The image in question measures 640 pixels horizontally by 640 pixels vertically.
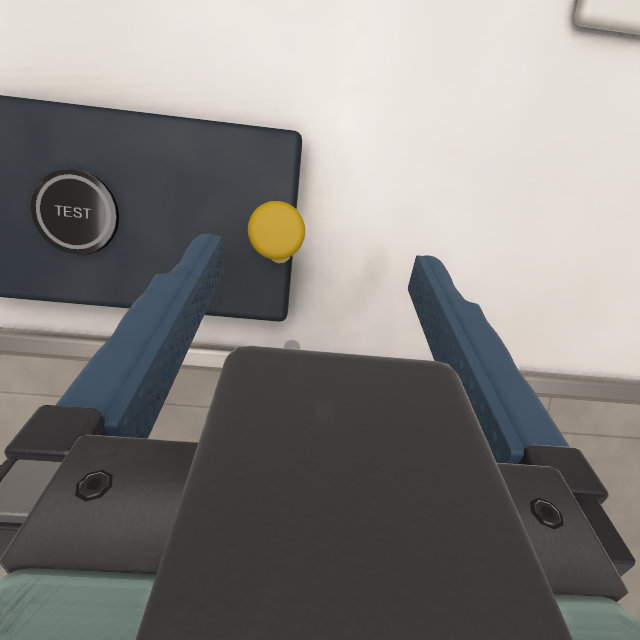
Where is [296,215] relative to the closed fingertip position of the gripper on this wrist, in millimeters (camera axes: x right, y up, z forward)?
(-8, 11, -35)

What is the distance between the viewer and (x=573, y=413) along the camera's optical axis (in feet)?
3.41

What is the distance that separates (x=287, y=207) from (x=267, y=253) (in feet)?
0.06

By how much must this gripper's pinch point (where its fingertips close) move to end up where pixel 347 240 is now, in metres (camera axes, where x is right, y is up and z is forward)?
(0.016, 0.019, 0.046)

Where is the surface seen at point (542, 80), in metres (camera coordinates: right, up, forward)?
(0.116, 0.125, 0.201)

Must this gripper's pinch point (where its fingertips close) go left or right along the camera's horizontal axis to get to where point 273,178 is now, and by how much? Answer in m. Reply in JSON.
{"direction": "left", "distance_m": 0.022}

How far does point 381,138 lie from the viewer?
20.3 cm

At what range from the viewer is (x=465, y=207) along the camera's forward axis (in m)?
0.21

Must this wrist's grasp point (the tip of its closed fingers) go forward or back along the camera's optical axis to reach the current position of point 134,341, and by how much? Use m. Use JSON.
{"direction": "back", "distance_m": 0.069}

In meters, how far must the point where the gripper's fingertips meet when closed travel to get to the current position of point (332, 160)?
0.07

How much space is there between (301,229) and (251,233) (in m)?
0.02

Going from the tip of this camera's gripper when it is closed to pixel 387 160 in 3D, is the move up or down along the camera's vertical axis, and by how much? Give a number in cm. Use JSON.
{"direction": "up", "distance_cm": 6.0}

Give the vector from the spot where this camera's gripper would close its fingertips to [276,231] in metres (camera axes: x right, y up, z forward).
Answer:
(-0.014, 0.006, -0.034)

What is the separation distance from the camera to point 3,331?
0.689 feet

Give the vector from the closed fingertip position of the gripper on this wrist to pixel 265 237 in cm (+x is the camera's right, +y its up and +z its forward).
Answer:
(-1.8, 0.4, -3.4)

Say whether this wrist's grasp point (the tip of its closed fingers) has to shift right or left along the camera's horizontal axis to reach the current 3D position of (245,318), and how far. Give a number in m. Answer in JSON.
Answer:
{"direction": "left", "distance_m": 0.039}

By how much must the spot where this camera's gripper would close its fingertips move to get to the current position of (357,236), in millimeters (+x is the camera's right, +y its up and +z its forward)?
(21, 21, 46)

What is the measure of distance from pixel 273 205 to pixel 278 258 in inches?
0.70

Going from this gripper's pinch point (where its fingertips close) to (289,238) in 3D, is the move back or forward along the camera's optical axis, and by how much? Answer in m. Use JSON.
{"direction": "back", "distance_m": 0.033}

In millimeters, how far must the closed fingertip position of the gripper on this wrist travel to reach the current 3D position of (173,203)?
80
